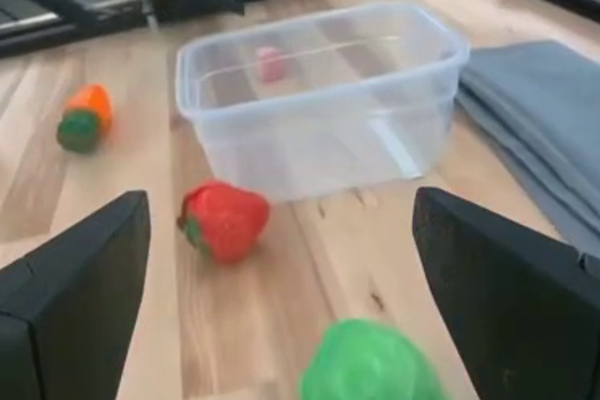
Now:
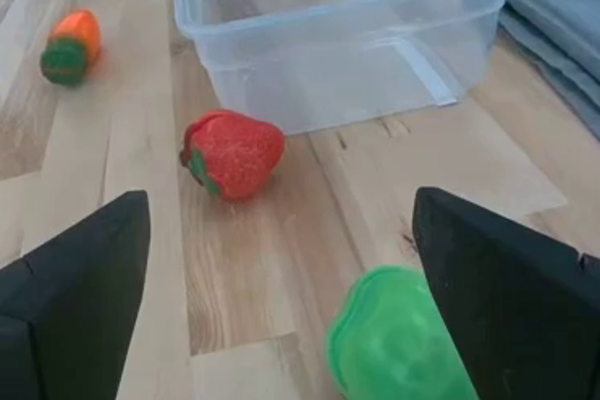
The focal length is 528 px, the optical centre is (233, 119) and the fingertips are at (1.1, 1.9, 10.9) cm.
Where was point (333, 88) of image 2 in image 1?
[315, 162]
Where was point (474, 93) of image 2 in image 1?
[438, 168]
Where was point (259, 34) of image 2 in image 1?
[251, 116]
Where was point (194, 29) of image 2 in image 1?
[192, 112]
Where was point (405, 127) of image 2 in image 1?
[376, 197]
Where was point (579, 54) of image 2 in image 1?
[526, 135]
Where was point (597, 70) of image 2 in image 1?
[541, 150]
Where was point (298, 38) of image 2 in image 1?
[287, 118]
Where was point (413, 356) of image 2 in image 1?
[368, 391]
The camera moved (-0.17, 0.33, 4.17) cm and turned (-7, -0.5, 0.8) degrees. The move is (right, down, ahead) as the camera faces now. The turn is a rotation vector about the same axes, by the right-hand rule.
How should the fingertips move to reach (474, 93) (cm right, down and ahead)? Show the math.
Same point in image 1: (438, 168)
Lens distortion: small
Without the rotation = (438, 168) rotated by (7, 0.5, -0.8) degrees = (443, 101)
Shift in x = 443 - 474 = -31 px
Pixels from centre = 443 - 233 = 210 px
Depth = (focal length * move right - pixels from centre * move ahead) / shift = (528 * (-0.17) - 210 * 4.17) / (-31) = (-89.76 - 875.7) / (-31) = -965.46 / (-31) = 31.1 cm
Right of the camera: about 14.4 cm
Down from the camera: about -1.6 cm
From the fingertips = (right, down, depth) - fingertips = (14.4, -1.6, 31.1) - (1.1, 1.9, 10.9) = (13.3, -3.5, 20.2) cm
Between the fingers? no
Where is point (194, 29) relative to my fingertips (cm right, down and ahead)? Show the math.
Same point in image 1: (192, 112)
Lens distortion: small
Without the rotation = (192, 112) rotated by (7, 0.5, -0.8) degrees = (196, 48)
Shift in y = 48 - 29 = 19 px
Pixels from centre = 48 - 119 = -71 px
Depth = (focal length * move down - pixels from centre * move ahead) / shift = (528 * 0.33 - (-71) * 4.17) / 19 = (174.24 - (-296.07)) / 19 = 470.31 / 19 = 24.8 cm
Right of the camera = (x - centre x) * depth / focal length = (194 - 233) * 24.8 / 528 = -1.8 cm
Down from the camera = (y - centre y) * depth / focal length = (29 - 119) * 24.8 / 528 = -4.2 cm
From the fingertips = (right, down, depth) - fingertips = (-1.8, -4.2, 24.8) - (1.1, 1.9, 10.9) = (-2.9, -6.1, 13.9) cm
Between the fingers? no
